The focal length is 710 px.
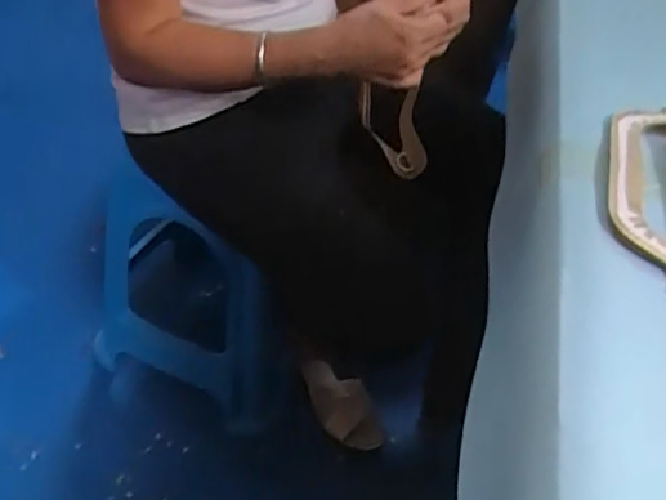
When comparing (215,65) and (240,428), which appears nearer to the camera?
(215,65)

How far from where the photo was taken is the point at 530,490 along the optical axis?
37.0 centimetres

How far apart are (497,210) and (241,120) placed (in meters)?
0.345

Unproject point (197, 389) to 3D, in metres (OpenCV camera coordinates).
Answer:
(-0.220, 0.227, 1.153)

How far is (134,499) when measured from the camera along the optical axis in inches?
41.47

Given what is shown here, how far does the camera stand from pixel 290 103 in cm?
81.1

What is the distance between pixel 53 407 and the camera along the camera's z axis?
4.063ft

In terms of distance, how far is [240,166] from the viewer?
3.087 ft

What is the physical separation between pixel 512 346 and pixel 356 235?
0.607 meters

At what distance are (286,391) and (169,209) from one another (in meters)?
0.361

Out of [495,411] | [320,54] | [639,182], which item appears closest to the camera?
[495,411]

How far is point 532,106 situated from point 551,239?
9.62 inches

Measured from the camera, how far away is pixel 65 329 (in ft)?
4.824

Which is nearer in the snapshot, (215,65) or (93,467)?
(215,65)

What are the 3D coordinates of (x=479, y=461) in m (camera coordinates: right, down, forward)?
(0.088, 0.127, 0.433)

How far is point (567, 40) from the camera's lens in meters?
0.750

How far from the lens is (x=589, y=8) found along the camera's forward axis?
2.665 ft

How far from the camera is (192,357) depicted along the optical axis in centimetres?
115.0

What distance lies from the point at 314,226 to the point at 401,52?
1.238ft

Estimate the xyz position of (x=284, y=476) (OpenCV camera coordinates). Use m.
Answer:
(-0.078, 0.356, 1.125)

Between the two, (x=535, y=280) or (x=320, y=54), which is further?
(x=320, y=54)

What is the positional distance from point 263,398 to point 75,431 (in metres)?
0.306

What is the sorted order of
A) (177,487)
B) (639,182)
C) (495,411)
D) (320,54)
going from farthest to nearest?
(177,487) → (320,54) → (639,182) → (495,411)
